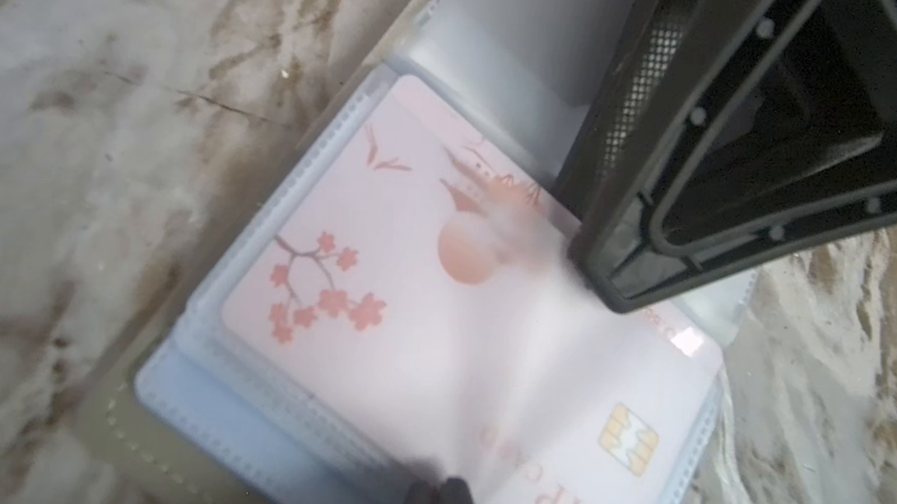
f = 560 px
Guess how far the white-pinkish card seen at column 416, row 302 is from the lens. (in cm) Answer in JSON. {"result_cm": 9.8}
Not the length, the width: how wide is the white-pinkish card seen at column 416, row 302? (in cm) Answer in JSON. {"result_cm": 4.5}
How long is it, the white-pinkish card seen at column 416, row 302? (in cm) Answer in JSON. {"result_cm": 8.3}
